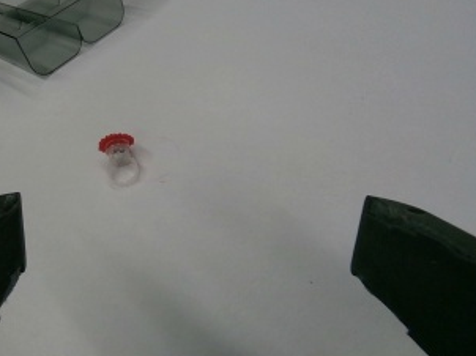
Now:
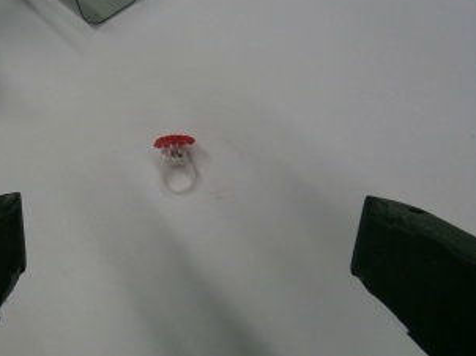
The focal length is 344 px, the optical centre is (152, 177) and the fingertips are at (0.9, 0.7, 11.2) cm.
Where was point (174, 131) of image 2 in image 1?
[114, 133]
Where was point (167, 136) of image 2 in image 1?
[108, 136]
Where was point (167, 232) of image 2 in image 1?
[118, 218]
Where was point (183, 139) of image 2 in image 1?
[122, 137]
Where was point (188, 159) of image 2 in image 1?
[130, 155]
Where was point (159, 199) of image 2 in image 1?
[108, 193]
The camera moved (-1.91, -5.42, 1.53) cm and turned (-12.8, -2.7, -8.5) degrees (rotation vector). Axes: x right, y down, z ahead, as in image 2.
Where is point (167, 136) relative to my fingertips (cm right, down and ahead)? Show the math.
In image 1: (108, 136)
Lens distortion: small
Without the rotation = (108, 136) rotated by (12.8, 2.7, 8.5) degrees = (135, 50)
Disparity in y = 50 - 136 = -86 px
Pixels from centre = 50 - 177 = -127 px
Depth = (focal length * move down - pixels from centre * move ahead) / disparity = (344 * (-5.42) - (-127) * 1.53) / (-86) = (-1864.48 - (-194.31)) / (-86) = -1670.17 / (-86) = 19.4 cm
Right of the camera = (x - centre x) * depth / focal length = (167 - 152) * 19.4 / 344 = 0.8 cm
Down from the camera = (y - centre y) * depth / focal length = (136 - 177) * 19.4 / 344 = -2.3 cm
Offset = (right, down, depth) - fingertips = (0.8, -2.3, 19.4) - (0.9, 0.7, 11.2) = (-0.1, -3.0, 8.2) cm
Is that point where the fingertips would close? no
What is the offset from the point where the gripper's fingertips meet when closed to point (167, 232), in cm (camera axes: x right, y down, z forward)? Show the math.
In image 1: (118, 218)
Lens distortion: small
Without the rotation = (118, 218) rotated by (12.8, 2.7, 8.5) degrees = (134, 137)
Disparity in y = 137 - 232 = -95 px
Pixels from centre = 137 - 177 = -40 px
Depth = (focal length * move down - pixels from centre * move ahead) / disparity = (344 * (-5.42) - (-40) * 1.53) / (-95) = (-1864.48 - (-61.2)) / (-95) = -1803.28 / (-95) = 19.0 cm
Right of the camera = (x - centre x) * depth / focal length = (167 - 152) * 19.0 / 344 = 0.8 cm
Down from the camera = (y - centre y) * depth / focal length = (232 - 177) * 19.0 / 344 = 3.0 cm
Offset = (right, down, depth) - fingertips = (0.8, 3.0, 19.0) - (0.9, 0.7, 11.2) = (-0.1, 2.3, 7.8) cm
Is that point where the fingertips would close? no
